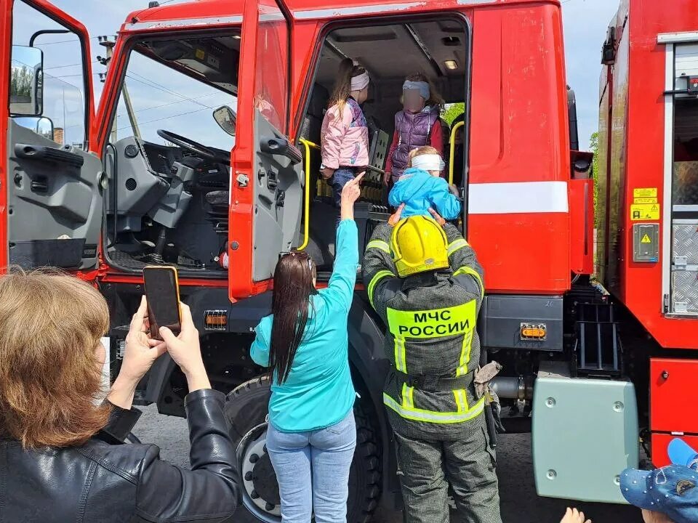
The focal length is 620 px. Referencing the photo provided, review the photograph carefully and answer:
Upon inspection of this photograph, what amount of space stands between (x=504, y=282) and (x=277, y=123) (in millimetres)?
1356

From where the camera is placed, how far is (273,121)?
3.03m

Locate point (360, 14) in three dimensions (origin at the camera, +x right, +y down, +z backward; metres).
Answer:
(0.06, -1.29, -3.23)

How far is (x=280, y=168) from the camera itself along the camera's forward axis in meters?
3.06

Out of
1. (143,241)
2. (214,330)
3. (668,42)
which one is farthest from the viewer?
(143,241)

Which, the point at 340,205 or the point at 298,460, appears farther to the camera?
the point at 340,205

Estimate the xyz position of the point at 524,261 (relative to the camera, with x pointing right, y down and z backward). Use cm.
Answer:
(83, 0, -290)

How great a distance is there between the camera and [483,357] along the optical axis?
3.05 metres

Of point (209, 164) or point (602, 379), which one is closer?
point (602, 379)

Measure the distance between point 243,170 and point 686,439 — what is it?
7.60 ft

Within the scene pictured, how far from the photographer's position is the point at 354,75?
12.7ft

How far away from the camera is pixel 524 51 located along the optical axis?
9.54ft

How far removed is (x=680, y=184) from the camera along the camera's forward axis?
3224mm

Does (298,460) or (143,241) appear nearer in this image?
(298,460)

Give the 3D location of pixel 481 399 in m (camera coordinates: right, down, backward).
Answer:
(0.63, 0.65, -2.89)

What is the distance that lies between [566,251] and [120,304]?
2450mm

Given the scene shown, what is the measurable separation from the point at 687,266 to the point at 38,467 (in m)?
2.69

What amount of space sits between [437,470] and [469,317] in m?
0.76

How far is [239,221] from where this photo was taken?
107 inches

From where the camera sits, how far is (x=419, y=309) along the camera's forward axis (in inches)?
109

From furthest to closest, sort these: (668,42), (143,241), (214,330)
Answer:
1. (143,241)
2. (214,330)
3. (668,42)

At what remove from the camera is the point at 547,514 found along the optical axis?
12.2ft

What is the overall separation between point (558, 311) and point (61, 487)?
7.45ft
